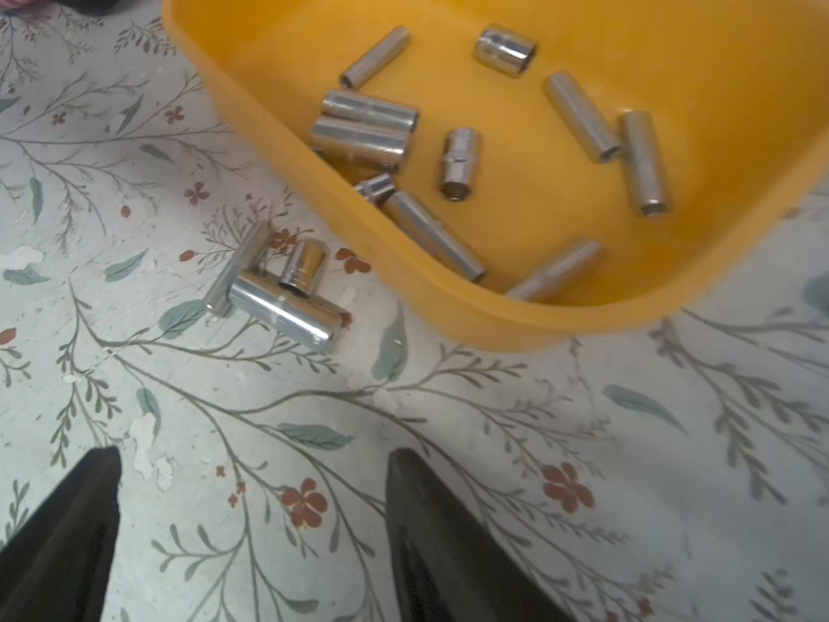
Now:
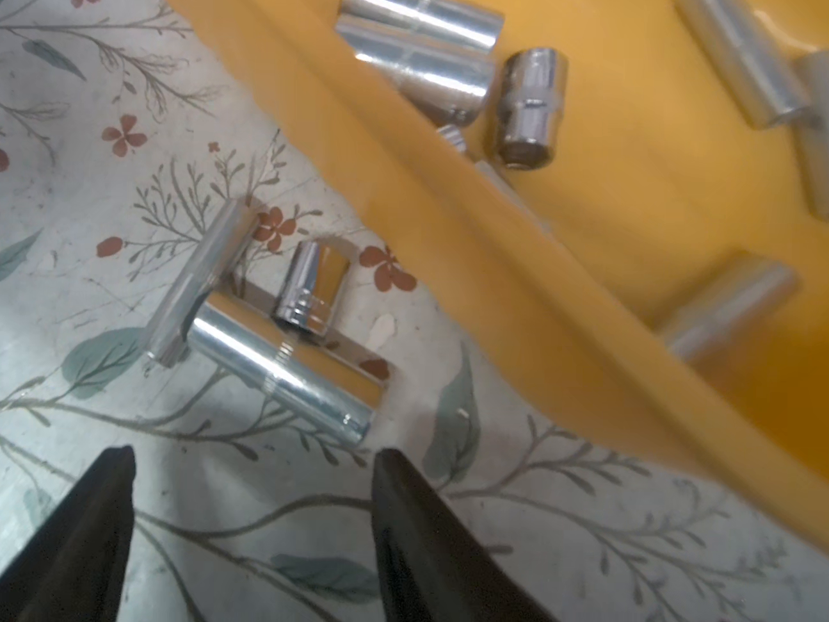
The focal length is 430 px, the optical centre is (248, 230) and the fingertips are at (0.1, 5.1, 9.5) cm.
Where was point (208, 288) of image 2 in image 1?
[241, 270]
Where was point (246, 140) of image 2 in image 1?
[268, 192]
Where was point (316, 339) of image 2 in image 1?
[303, 295]
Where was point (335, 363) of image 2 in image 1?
[311, 305]
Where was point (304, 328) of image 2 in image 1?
[294, 287]
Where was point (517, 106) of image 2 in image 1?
[449, 161]
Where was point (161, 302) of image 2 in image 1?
[215, 281]
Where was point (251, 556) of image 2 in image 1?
[266, 424]
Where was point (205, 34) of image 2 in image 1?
[242, 134]
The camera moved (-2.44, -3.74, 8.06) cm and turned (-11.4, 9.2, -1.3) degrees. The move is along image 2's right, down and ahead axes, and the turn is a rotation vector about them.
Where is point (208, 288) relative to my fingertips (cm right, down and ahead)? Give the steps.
Match in image 1: (241, 270)
Lens distortion: small
Without the rotation = (241, 270) rotated by (11.4, -9.2, 1.3) degrees = (171, 183)
Shift in y = 183 - 288 = -105 px
Pixels from centre = 183 - 230 = -47 px
Depth = (focal length · move down - pixels from centre · move ahead) / shift = (430 · (-3.74) - (-47) · 8.06) / (-105) = (-1608.2 - (-378.82)) / (-105) = -1229.38 / (-105) = 11.7 cm
Right of the camera = (x - centre x) · depth / focal length = (208 - 248) · 11.7 / 430 = -1.1 cm
Down from the camera = (y - centre y) · depth / focal length = (288 - 230) · 11.7 / 430 = 1.6 cm
From the fingertips = (right, down, depth) - fingertips = (-1.1, 1.6, 11.7) - (0.1, 5.1, 9.5) = (-1.2, -3.5, 2.2) cm
If I closed now, would that point be between the fingertips? no
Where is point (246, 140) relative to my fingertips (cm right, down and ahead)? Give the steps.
Match in image 1: (268, 192)
Lens distortion: small
Without the rotation = (268, 192) rotated by (11.4, -9.2, 1.3) degrees = (200, 102)
Shift in x = 200 - 246 = -46 px
Pixels from centre = 200 - 248 = -48 px
Depth = (focal length · move right - pixels from centre · move ahead) / shift = (430 · (-2.44) - (-48) · 8.06) / (-46) = (-1049.2 - (-386.88)) / (-46) = -662.32 / (-46) = 14.4 cm
Right of the camera ≈ -0.1 cm
Down from the camera ≈ -2.8 cm
From the fingertips = (right, down, depth) - fingertips = (-0.1, -2.8, 14.4) - (0.1, 5.1, 9.5) = (-0.2, -7.9, 4.9) cm
If I closed now, would that point be between the fingertips? no
